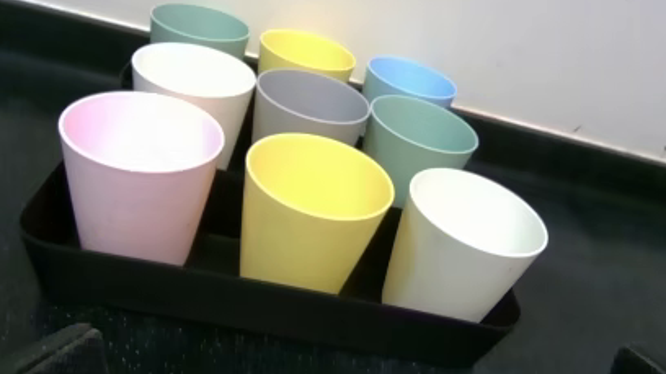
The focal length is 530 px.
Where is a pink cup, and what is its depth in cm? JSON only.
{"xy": [141, 141], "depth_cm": 30.5}
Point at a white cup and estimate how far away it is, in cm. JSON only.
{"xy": [472, 255], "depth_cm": 27.5}
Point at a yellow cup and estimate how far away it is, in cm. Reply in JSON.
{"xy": [319, 188], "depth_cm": 32.9}
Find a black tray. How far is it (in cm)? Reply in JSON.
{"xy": [199, 293], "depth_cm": 28.5}
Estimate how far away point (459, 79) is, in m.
0.601
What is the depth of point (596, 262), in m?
0.498
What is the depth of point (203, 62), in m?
0.382
